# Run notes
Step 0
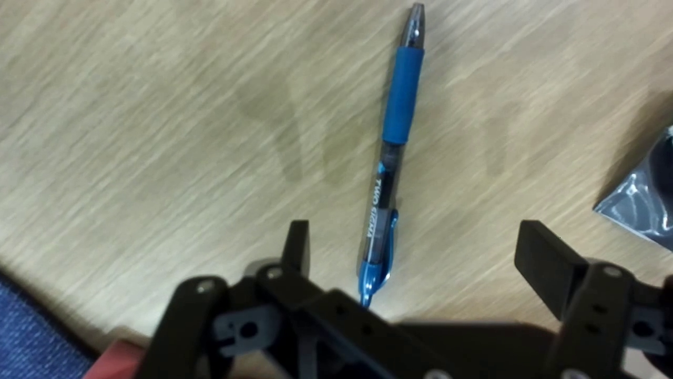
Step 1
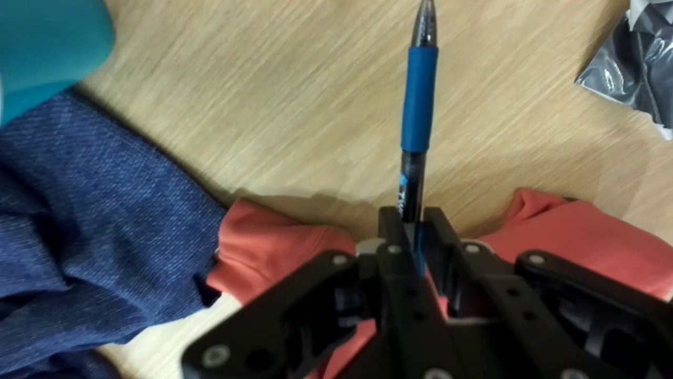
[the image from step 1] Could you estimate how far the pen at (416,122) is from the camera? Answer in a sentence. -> Its depth is about 5.9in.
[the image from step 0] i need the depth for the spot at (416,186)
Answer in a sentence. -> I'd say 7.0in.
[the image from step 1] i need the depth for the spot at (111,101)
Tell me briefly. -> Looks like 10.4in.
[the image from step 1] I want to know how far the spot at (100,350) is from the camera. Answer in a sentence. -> The camera is 15.0in from the spot at (100,350).
